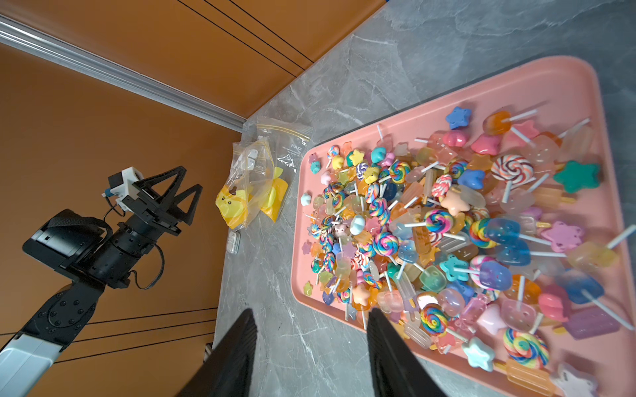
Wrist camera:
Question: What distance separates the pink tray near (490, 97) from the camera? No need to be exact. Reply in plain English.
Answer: Maybe 23 centimeters.

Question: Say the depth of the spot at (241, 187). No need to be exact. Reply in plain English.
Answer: It's about 54 centimeters away.

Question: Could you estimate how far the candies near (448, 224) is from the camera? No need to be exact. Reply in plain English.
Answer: That's 21 centimeters.

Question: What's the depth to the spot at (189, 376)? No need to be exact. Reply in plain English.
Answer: That's 68 centimeters.

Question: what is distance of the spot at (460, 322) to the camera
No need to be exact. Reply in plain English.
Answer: 20 centimeters from the camera.

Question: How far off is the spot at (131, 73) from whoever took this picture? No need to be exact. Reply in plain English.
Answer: Roughly 63 centimeters from the viewpoint.

